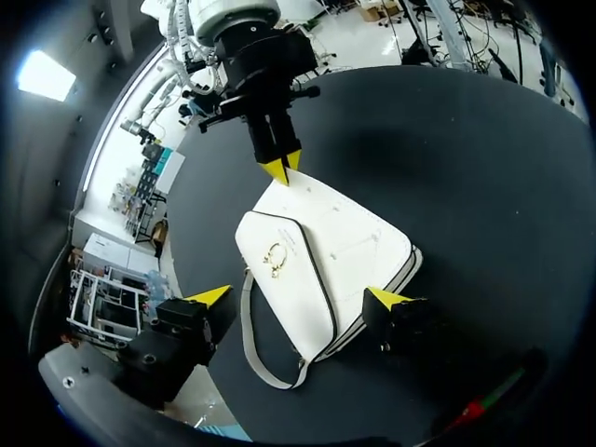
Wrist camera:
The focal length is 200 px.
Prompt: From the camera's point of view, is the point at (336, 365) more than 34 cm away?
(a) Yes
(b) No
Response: (b)

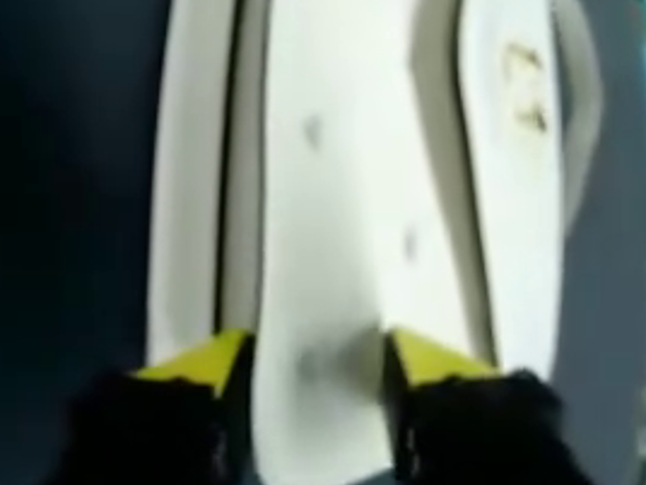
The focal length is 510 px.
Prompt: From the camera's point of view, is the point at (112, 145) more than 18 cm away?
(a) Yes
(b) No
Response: (b)

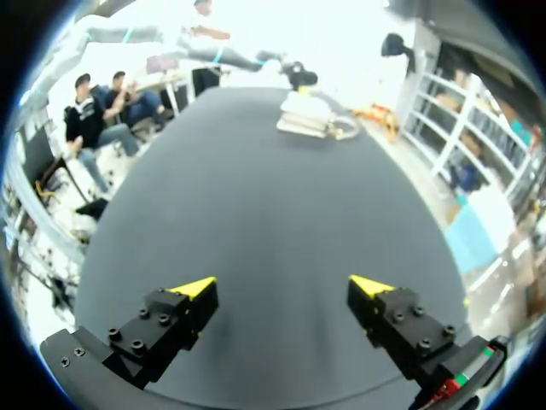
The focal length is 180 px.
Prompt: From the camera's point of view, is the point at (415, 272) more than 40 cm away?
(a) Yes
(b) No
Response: (b)

